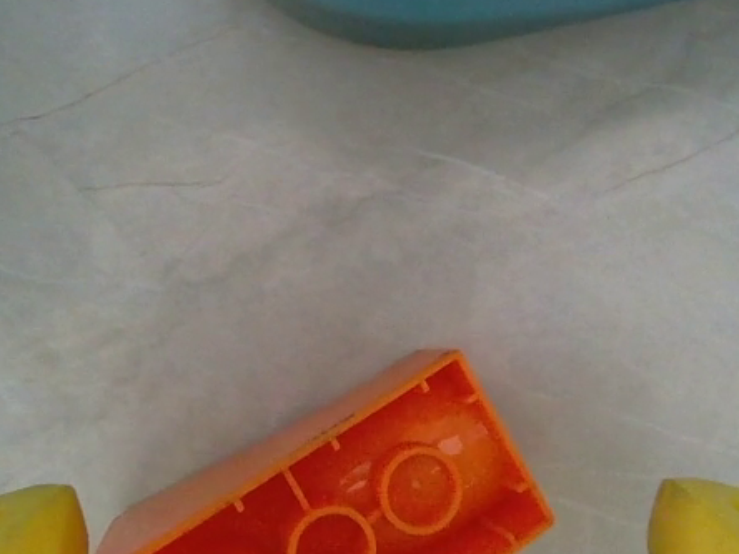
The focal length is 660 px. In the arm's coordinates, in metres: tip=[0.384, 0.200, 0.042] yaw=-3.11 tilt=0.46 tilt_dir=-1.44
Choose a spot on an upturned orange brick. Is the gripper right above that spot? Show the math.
Upturned orange brick: at (322, 543)
Where the gripper would land: (367, 503)
Offset right in the image ≈ -0.007 m
Offset up in the image ≈ -0.007 m
Image right, in the arm's axes = (cos(yaw), sin(yaw)) = (cos(-3.11), sin(-3.11)) = (-1.000, -0.032)
Image up, in the arm's axes = (-sin(yaw), cos(yaw)) = (0.032, -1.000)
Move = offset right * image right + offset up * image up = -0.007 * (-1.000, -0.032) + (-0.007) * (0.032, -1.000) = (0.007, 0.007) m
Goal = tip + move = (0.384, 0.200) + (0.007, 0.007) = (0.391, 0.207) m
Distance to move = sqrt(0.007^2 + 0.007^2) = 0.010 m
Lined up (within 0.02 m)? 0.010 < 0.02, so yes
